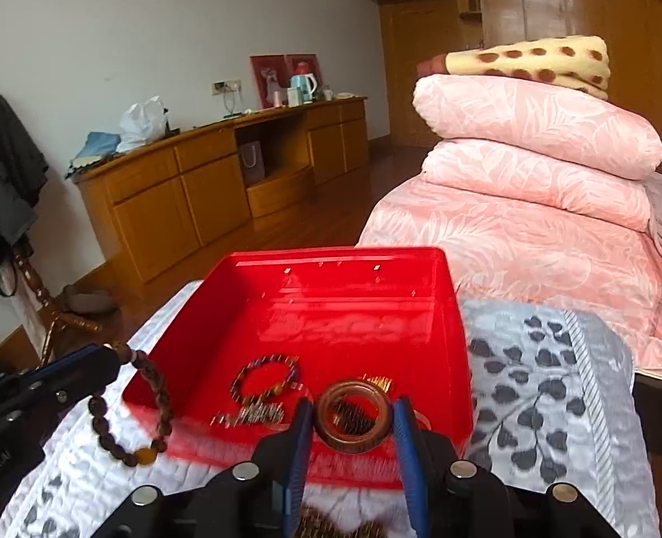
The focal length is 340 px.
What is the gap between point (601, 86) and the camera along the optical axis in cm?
58.7

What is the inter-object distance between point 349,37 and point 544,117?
318.5 centimetres

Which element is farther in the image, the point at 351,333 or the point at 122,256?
the point at 122,256

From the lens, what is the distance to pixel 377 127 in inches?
149.00

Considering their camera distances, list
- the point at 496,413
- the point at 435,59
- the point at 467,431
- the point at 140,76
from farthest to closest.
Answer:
the point at 140,76 → the point at 435,59 → the point at 496,413 → the point at 467,431

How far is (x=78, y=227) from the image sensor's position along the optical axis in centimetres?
149.0

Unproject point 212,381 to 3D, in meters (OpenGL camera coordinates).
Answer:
(-0.117, -0.106, -0.307)

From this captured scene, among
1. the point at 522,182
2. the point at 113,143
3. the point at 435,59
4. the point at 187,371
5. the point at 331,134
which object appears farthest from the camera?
the point at 331,134

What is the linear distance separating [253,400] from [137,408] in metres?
0.105

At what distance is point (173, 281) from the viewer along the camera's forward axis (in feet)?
4.993

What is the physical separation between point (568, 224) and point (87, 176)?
5.729 feet

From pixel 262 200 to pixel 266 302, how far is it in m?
1.643

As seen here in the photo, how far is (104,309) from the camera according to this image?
1.398m

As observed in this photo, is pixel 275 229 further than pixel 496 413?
Yes

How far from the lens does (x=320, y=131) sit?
229.4 centimetres

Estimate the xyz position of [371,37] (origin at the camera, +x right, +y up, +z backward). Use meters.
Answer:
(0.400, 2.706, -3.275)

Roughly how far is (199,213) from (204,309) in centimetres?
146.8

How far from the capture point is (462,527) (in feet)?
0.180

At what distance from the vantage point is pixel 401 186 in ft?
2.933

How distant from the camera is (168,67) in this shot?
169.4cm

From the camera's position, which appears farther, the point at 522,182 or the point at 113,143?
the point at 113,143

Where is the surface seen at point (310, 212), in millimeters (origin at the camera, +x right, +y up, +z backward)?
(-124, 348, -2084)

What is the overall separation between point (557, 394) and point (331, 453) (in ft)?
0.671
